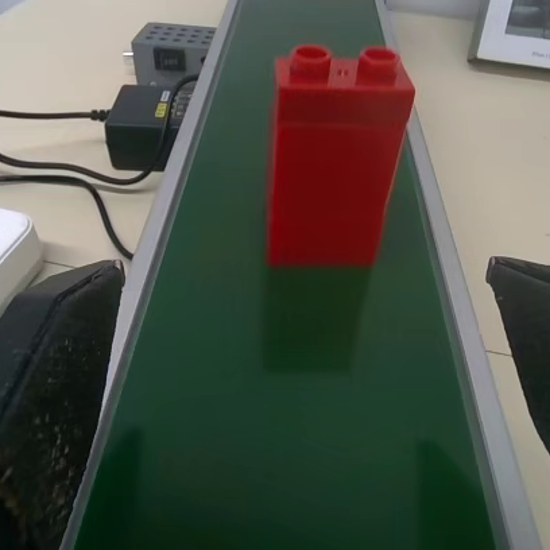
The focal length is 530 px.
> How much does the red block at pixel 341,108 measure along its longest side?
Probably 5.7 centimeters.
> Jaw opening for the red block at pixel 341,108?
Probably around 3.1 centimeters.
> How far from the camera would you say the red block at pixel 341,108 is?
12.4 centimeters, roughly.
